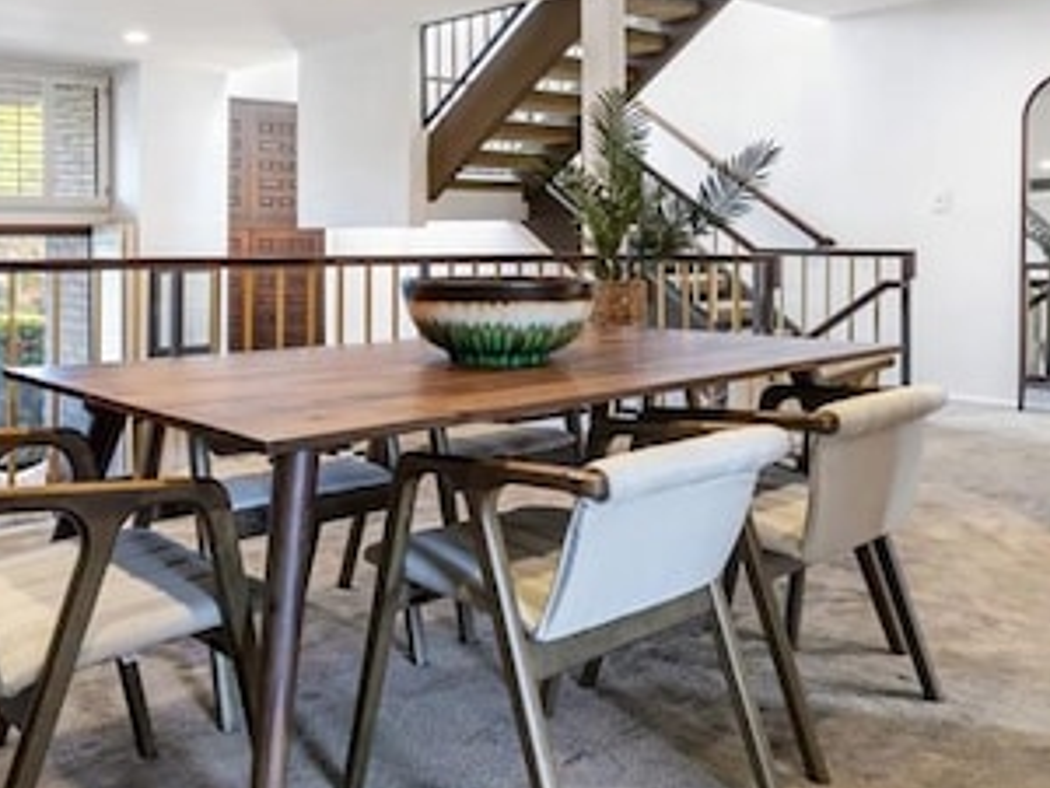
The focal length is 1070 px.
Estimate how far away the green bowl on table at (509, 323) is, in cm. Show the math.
Edge pixels: (409, 317), (591, 317)
Physical size ≈ 37.5 cm
Size in the image = 591 − 409 = 182 px
Depth = focal length × physical size ÷ size in the image = 1070 × 37.5 ÷ 182 = 220.5 cm
